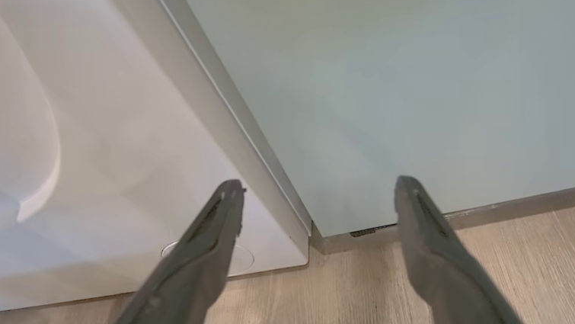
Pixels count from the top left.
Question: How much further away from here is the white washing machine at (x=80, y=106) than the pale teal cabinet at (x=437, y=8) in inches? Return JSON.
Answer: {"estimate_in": 2.4}

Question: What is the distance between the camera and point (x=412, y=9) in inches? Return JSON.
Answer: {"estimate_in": 8.6}

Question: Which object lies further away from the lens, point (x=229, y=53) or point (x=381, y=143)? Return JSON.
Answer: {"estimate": "point (x=381, y=143)"}

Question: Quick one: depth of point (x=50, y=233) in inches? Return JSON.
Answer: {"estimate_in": 16.9}

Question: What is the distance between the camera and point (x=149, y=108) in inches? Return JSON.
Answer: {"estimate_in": 10.8}

